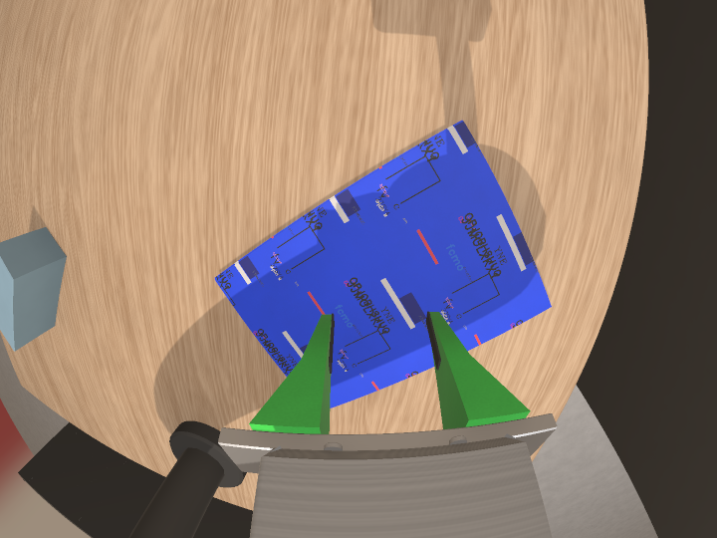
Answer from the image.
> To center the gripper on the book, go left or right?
right
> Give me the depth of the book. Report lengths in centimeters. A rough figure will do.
19 centimeters
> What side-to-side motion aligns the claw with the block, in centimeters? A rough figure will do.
left: 33 centimeters
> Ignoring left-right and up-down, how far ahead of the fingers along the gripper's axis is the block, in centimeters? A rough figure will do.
6 centimeters
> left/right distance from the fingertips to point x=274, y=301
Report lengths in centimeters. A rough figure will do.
left: 6 centimeters
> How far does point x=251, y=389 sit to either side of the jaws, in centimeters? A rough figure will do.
left: 10 centimeters
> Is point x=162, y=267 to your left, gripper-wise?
yes
